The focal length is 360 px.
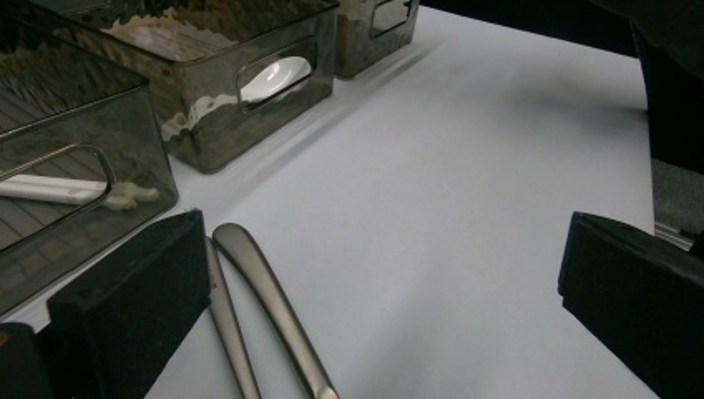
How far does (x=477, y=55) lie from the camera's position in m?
0.421

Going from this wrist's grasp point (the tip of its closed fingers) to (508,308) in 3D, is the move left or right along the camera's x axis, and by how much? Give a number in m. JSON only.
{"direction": "right", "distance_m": 0.072}

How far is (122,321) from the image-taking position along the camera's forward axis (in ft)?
0.189

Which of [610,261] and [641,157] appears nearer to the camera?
[610,261]

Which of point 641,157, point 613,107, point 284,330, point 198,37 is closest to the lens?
point 284,330

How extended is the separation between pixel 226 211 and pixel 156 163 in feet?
0.153

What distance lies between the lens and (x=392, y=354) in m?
0.166

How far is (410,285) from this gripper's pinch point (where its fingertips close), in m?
0.091

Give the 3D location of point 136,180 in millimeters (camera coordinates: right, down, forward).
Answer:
(-112, -10, 187)

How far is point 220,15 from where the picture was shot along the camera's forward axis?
380 mm

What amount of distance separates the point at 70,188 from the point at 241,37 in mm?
238

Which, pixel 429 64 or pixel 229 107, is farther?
pixel 429 64

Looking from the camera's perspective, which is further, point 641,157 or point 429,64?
point 429,64

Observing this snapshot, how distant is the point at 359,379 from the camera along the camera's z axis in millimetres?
156

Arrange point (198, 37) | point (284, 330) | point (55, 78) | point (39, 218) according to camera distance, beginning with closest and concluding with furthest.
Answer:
point (284, 330) → point (39, 218) → point (55, 78) → point (198, 37)

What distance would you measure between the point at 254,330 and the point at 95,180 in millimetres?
147

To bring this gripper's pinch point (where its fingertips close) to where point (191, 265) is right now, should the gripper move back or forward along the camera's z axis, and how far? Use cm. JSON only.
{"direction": "back", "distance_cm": 3.8}

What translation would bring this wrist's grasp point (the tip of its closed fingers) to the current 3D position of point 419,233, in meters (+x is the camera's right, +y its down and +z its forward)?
(0.031, 0.013, 0.106)

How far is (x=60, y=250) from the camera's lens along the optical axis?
169mm

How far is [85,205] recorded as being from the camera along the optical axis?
0.557 ft

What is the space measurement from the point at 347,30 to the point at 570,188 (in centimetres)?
22.3

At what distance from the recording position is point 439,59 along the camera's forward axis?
1.327 feet

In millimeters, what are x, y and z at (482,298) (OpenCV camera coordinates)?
(69, 52, 191)

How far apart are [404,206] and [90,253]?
17.7 cm

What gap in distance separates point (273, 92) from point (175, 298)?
0.686ft

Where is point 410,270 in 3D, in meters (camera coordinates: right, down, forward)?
(0.033, 0.039, 0.200)

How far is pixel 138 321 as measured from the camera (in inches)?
2.42
